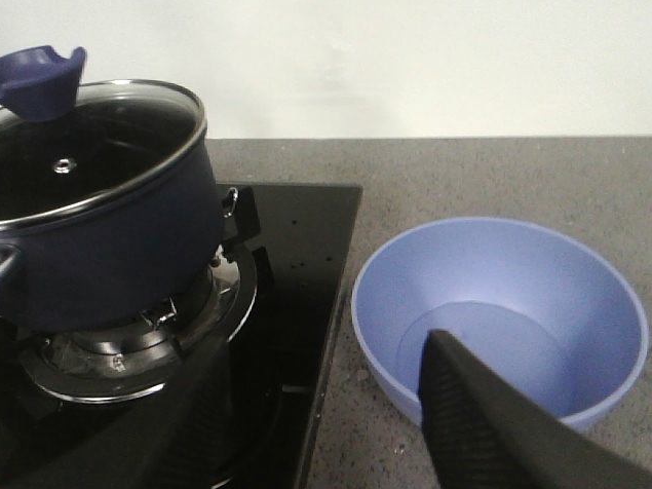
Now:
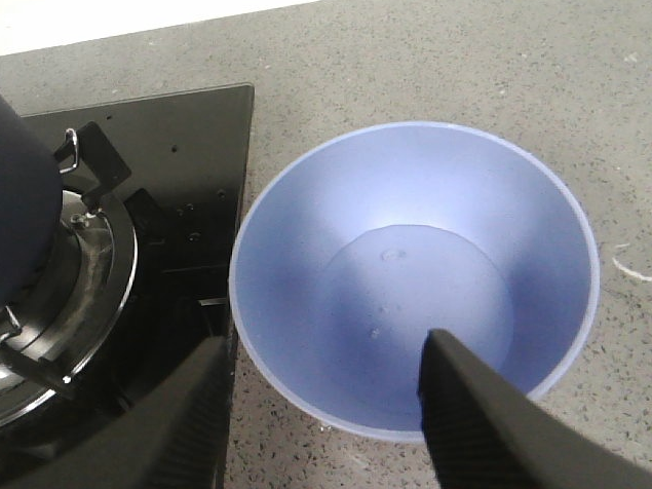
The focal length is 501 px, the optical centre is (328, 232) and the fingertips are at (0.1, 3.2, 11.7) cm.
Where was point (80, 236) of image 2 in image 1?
[213, 273]
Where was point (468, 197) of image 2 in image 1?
[540, 286]
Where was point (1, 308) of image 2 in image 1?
[167, 298]
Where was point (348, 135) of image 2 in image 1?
[442, 221]
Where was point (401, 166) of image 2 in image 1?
[486, 253]
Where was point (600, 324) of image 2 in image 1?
[645, 395]
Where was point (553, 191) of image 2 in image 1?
[612, 281]
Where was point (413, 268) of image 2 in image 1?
[486, 337]
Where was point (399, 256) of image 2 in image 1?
[475, 325]
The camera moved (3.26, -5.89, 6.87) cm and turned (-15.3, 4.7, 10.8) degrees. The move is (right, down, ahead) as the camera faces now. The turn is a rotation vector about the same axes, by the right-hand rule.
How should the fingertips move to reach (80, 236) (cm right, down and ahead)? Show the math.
Same point in image 1: (213, 273)
Lens distortion: small
Without the rotation = (213, 273) rotated by (15.3, -4.7, -10.8) degrees = (165, 164)
Disparity in x = 165 - 80 = 85 px
Pixels from centre = 165 - 328 = -163 px
Depth = (focal length · move right - pixels from centre · move ahead) / disparity = (501 · 3.26 - (-163) · 6.87) / 85 = (1633.26 - (-1119.81)) / 85 = 2753.07 / 85 = 32.4 cm
Right of the camera ≈ -15.9 cm
Down from the camera ≈ 0.2 cm
Offset = (right, down, depth) - fingertips = (-15.9, 0.2, 32.4) - (0.1, 3.2, 11.7) = (-16.0, -3.0, 20.7) cm
Between the fingers? no
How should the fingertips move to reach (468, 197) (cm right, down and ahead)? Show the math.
Same point in image 1: (540, 286)
Lens distortion: small
Without the rotation = (540, 286) rotated by (15.3, -4.7, -10.8) degrees = (490, 116)
Disparity in y = 116 - 197 = -81 px
Pixels from centre = 116 - 232 = -116 px
Depth = (focal length · move down - pixels from centre · move ahead) / disparity = (501 · (-5.89) - (-116) · 6.87) / (-81) = (-2950.89 - (-796.92)) / (-81) = -2153.97 / (-81) = 26.6 cm
Right of the camera = (x - centre x) · depth / focal length = (468 - 328) · 26.6 / 501 = 7.4 cm
Down from the camera = (y - centre y) · depth / focal length = (197 - 232) · 26.6 / 501 = -1.9 cm
Offset = (right, down, depth) - fingertips = (7.4, -1.9, 26.6) - (0.1, 3.2, 11.7) = (7.3, -5.1, 14.9) cm
Between the fingers? no
